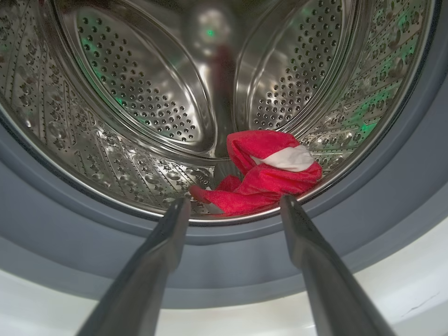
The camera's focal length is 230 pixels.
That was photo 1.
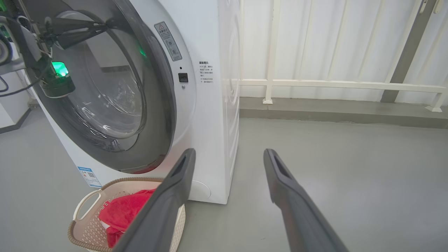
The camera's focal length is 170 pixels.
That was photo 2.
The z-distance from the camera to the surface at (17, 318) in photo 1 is 16.8 cm.
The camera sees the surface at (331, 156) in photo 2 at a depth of 81.4 cm.
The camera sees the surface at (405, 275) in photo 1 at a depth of 14.6 cm.
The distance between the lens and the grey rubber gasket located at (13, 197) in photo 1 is 15.2 cm.
